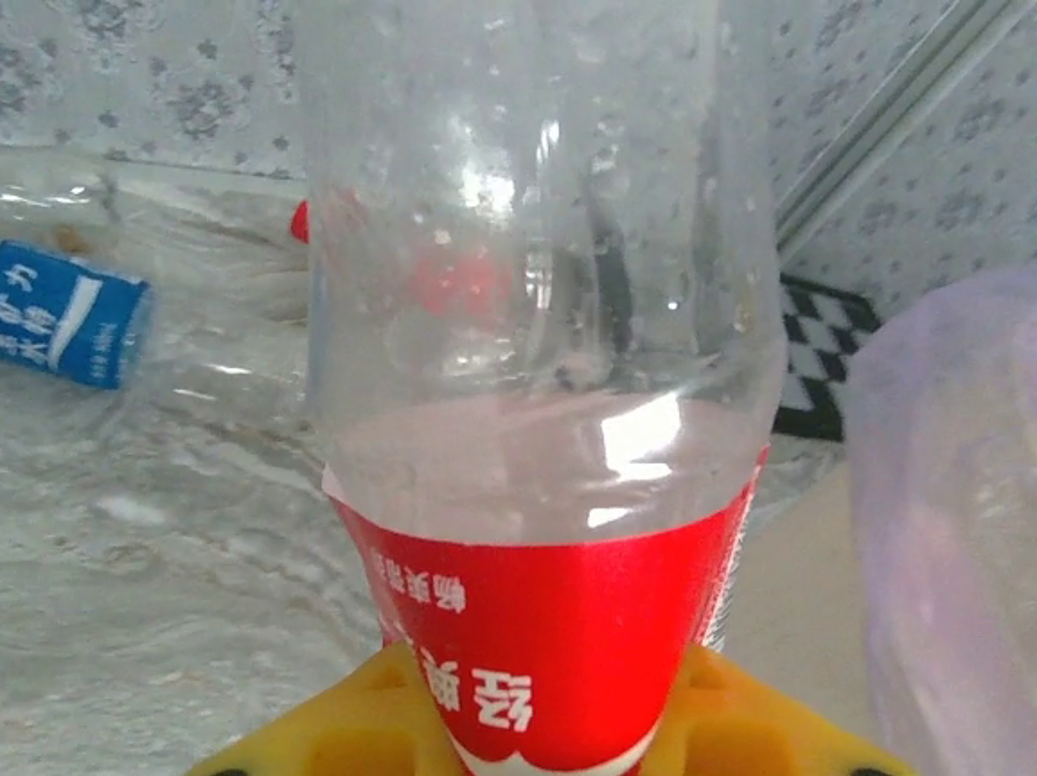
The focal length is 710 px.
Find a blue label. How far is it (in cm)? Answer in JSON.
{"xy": [45, 313], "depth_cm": 34.2}
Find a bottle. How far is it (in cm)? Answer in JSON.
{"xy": [529, 476], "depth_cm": 5.8}
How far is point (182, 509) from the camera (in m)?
0.375
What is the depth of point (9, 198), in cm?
42.6
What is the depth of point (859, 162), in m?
0.784
